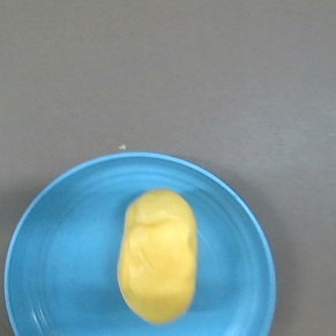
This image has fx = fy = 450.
**How long is the potato seen at (157, 255) at its longest point (inches)? Digits only.**
3.7

**Could a parallel gripper set to 5 inches close around the potato seen at (157, 255)?**
Yes

**Please give distance of the potato seen at (157, 255) from the plate seen at (53, 283). Measure in inches. Digits only.**
3.8

